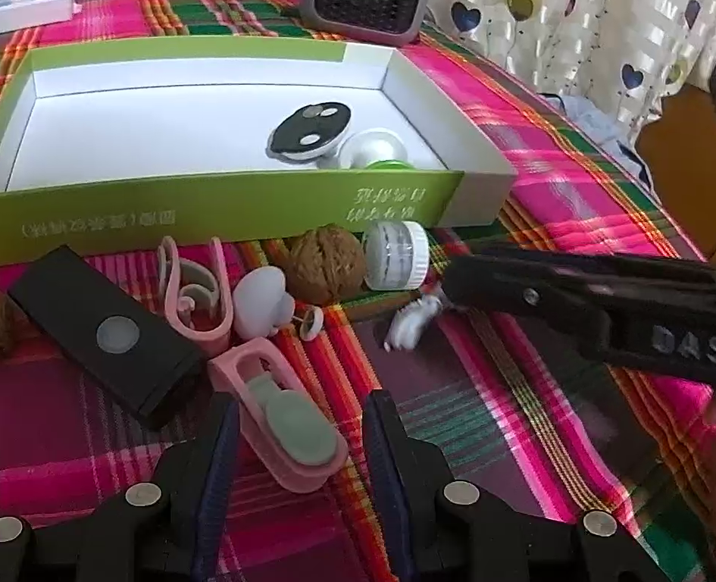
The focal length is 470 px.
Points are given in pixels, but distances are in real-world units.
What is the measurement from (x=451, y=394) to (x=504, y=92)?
357 millimetres

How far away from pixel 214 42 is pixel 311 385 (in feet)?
0.705

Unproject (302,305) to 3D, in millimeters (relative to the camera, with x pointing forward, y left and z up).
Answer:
(170, 20, -5)

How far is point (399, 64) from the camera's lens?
29.2cm

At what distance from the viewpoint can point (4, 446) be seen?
4.12 inches

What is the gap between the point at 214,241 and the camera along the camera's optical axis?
0.159m

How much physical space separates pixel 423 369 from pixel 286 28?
358 millimetres

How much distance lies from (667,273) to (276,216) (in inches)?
6.40

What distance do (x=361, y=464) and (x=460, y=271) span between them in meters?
0.076

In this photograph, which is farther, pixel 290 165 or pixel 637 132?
pixel 637 132

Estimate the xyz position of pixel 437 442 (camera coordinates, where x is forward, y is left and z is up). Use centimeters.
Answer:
(15.1, -2.8, -5.1)

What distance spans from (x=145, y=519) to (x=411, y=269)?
129 millimetres

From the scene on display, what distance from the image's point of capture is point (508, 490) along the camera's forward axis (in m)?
0.145

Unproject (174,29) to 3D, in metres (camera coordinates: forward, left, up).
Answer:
(0.333, 0.151, 0.227)

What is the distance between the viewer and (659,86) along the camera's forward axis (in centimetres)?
74.2

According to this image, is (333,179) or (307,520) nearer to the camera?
(307,520)

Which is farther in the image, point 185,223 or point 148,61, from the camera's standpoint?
point 148,61

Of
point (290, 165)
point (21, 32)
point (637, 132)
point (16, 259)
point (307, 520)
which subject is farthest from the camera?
point (637, 132)

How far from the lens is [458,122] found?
251 millimetres

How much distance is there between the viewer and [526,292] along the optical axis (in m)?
0.143

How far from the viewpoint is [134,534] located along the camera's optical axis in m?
0.064

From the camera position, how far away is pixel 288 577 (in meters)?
0.109

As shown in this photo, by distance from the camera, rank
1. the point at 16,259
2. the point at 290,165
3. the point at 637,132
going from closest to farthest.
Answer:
the point at 16,259, the point at 290,165, the point at 637,132
